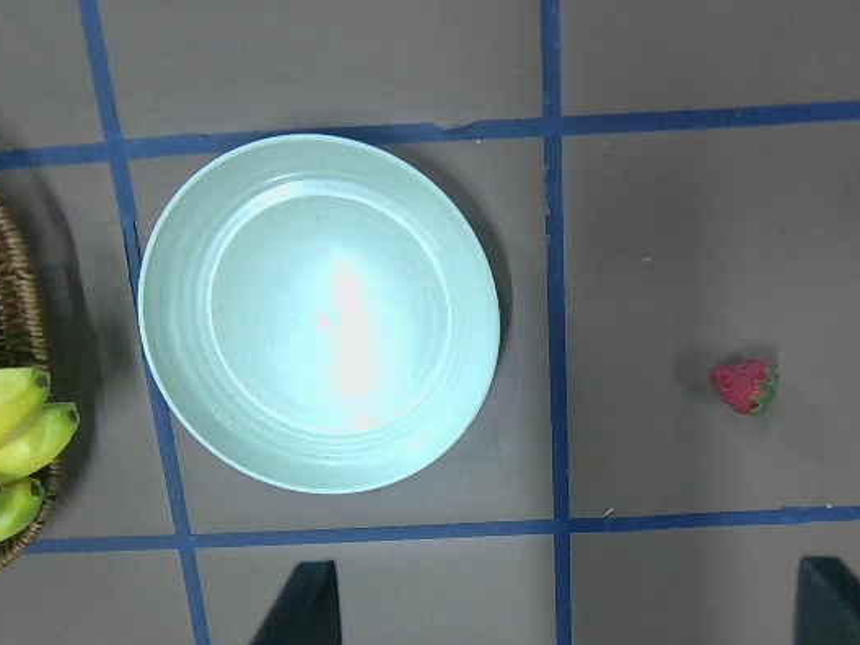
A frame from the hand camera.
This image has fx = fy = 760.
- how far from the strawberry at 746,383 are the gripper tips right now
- 29.6 cm
